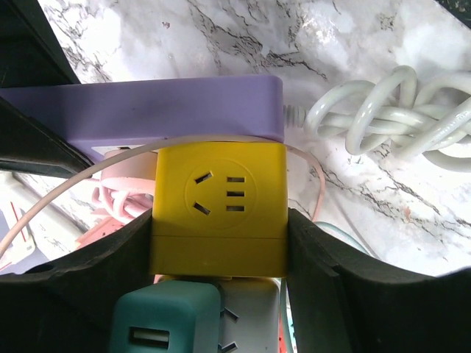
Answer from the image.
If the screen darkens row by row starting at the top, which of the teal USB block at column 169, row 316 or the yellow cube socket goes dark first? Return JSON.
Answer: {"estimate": "the yellow cube socket"}
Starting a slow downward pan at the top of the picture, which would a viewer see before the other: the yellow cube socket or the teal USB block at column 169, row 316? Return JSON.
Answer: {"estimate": "the yellow cube socket"}
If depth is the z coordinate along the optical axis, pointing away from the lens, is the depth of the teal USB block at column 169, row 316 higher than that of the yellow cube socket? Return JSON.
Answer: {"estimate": "no"}
